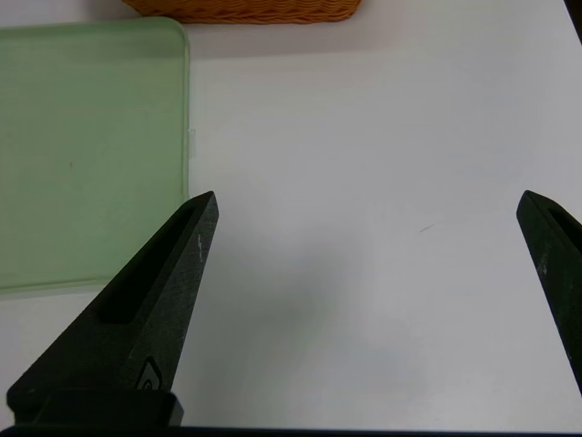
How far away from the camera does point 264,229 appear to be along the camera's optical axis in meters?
0.34

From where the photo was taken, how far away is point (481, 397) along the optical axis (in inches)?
10.91

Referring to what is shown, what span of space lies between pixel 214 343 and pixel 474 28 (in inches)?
15.68

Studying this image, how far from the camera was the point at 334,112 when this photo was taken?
14.63 inches

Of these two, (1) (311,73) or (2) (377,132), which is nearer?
(2) (377,132)

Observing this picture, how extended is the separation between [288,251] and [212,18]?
0.851 ft

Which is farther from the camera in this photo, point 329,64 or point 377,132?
point 329,64

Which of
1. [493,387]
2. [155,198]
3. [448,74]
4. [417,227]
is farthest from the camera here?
[448,74]

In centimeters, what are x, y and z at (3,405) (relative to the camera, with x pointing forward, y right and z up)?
(30.7, -20.8, -13.6)

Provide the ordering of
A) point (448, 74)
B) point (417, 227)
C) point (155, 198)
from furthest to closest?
1. point (448, 74)
2. point (155, 198)
3. point (417, 227)

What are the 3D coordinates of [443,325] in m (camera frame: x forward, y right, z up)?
(0.297, 0.120, -0.084)

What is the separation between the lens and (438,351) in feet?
0.95

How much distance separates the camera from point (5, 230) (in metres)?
0.35

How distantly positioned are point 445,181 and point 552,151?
10.8cm

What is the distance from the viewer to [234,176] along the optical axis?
14.04 inches

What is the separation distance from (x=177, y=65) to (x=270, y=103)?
103 mm

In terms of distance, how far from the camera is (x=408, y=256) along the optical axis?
31.8 cm

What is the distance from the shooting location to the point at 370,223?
331mm

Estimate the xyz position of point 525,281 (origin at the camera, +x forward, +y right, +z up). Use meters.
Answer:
(0.302, 0.192, -0.052)

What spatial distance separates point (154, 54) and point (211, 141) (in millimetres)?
119

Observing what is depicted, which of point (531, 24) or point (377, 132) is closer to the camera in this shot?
point (377, 132)

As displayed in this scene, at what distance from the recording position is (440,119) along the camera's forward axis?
14.18 inches

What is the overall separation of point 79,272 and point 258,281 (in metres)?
0.14
